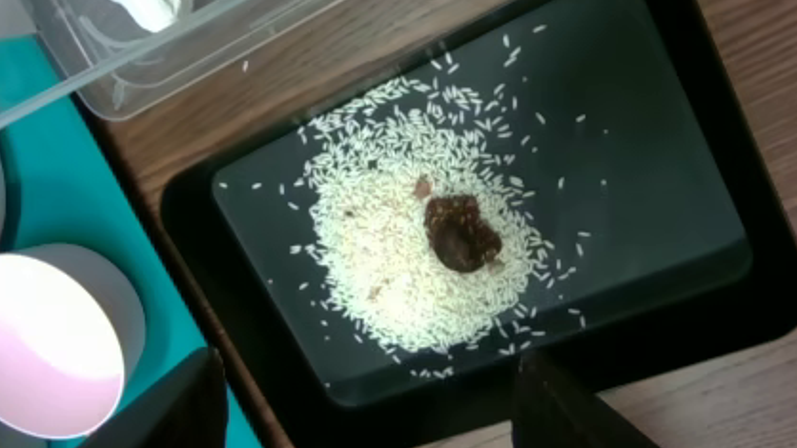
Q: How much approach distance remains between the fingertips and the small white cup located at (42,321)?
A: 23.8cm more.
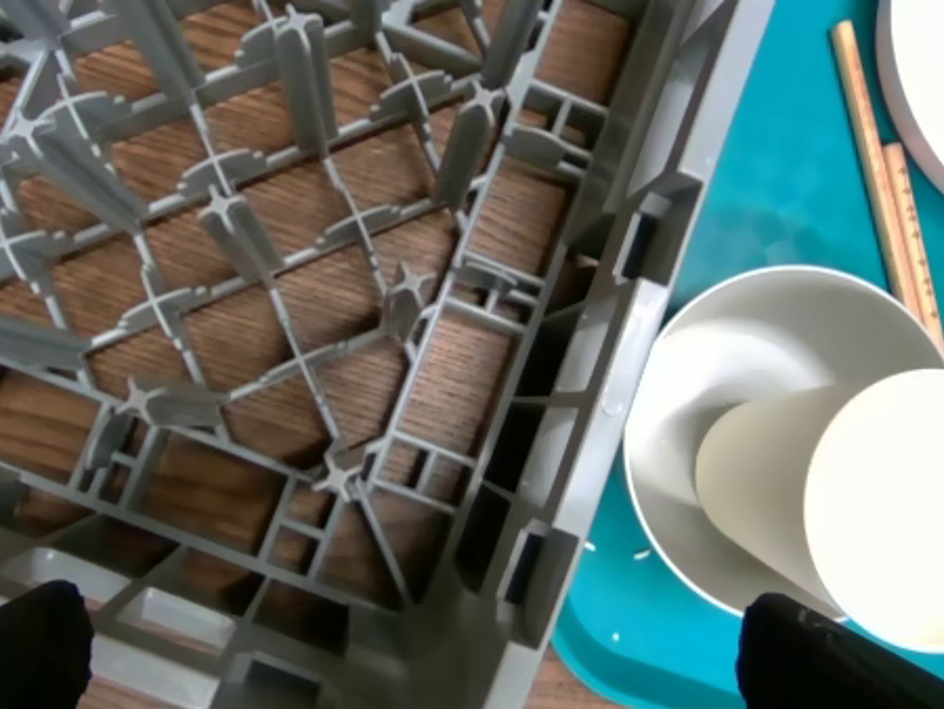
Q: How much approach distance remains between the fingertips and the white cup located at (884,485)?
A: 8.1cm more.
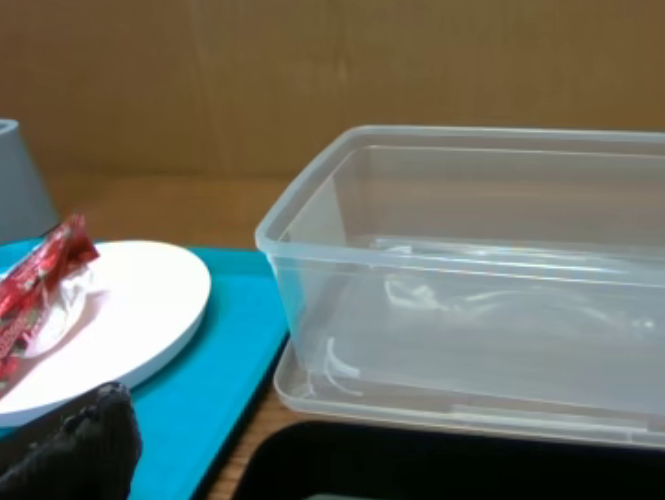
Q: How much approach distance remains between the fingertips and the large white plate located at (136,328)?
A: 26.2cm more.
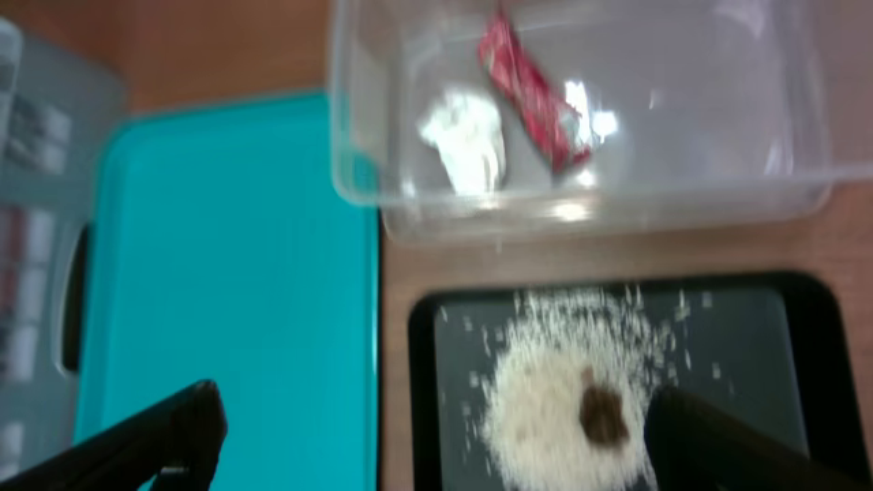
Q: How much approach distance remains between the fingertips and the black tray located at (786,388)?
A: 15.7cm more.
